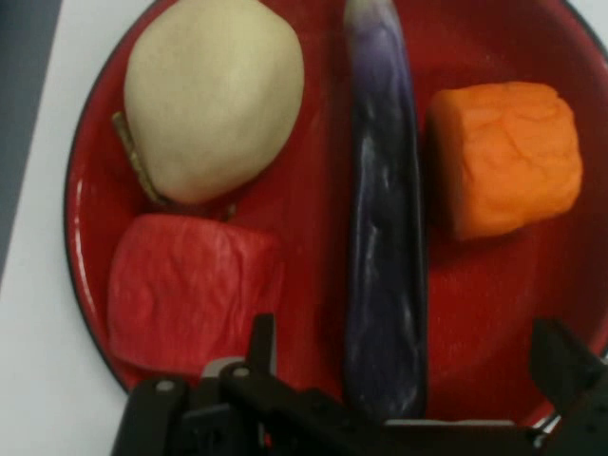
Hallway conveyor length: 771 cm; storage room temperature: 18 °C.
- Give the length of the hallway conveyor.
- The hallway conveyor is 771 cm long.
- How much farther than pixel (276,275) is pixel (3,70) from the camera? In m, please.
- Approx. 0.069 m.
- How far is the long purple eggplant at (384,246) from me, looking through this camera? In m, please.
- Approx. 0.231 m.
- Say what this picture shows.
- It shows a robot gripper over a red plate that holds an eggplant, a round pale item and two wrinkled blocks, one orange and one red.
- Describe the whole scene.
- A red plate with a dark rim sits on a white surface, holding a long dark purple eggplant, a round cream-colored item, an orange block and a red block with wrinkled surfaces. Black gripper parts reach in from the bottom of the view.
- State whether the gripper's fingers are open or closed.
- Open, spread apart.
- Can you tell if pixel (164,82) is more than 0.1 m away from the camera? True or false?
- True.
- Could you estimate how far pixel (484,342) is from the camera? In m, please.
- Approx. 0.256 m.
